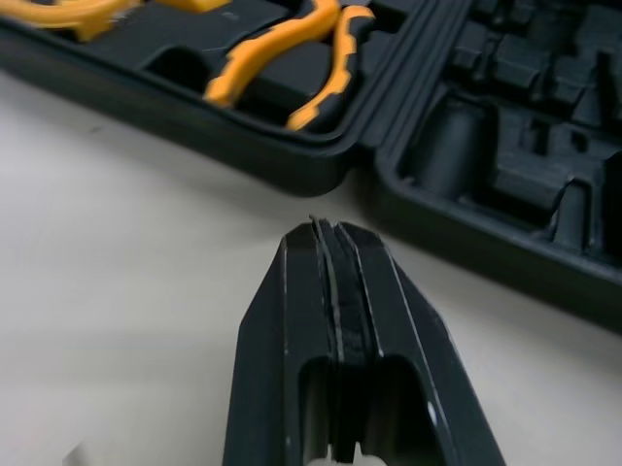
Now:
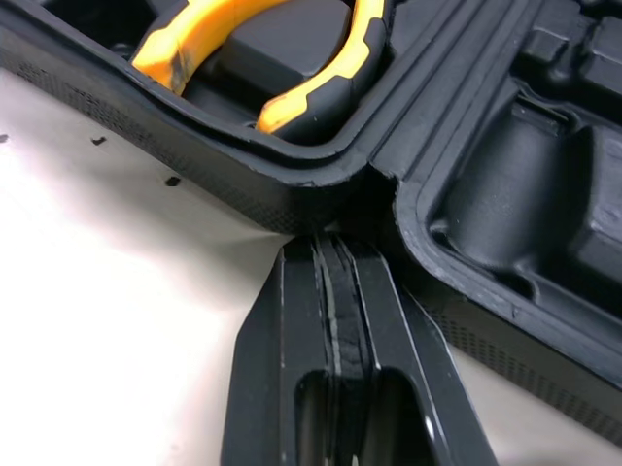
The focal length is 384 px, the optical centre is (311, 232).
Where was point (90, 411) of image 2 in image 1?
[180, 291]
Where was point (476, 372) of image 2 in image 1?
[426, 270]
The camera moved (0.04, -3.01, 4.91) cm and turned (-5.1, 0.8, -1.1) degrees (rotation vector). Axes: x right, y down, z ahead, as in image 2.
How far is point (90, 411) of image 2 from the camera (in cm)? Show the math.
In image 1: (180, 291)
Lens distortion: small
With the camera's turn undone = (180, 291) rotated by (5.1, -0.8, 1.1) degrees = (174, 254)
Shift in y = 254 − 411 = -157 px
Pixels from centre = 254 − 232 = 22 px
Depth = (focal length × move down − pixels from centre × move ahead) / shift = (384 × (-3.01) − 22 × 4.91) / (-157) = (-1155.84 − 108.02) / (-157) = -1263.86 / (-157) = 8.1 cm
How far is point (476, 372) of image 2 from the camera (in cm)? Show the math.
In image 1: (426, 270)
Lens distortion: small
With the camera's turn undone = (426, 270) rotated by (5.1, -0.8, 1.1) degrees = (419, 238)
Shift in y = 238 − 372 = -134 px
Pixels from centre = 238 − 232 = 6 px
Depth = (focal length × move down − pixels from centre × move ahead) / shift = (384 × (-3.01) − 6 × 4.91) / (-134) = (-1155.84 − 29.46) / (-134) = -1185.3 / (-134) = 8.8 cm
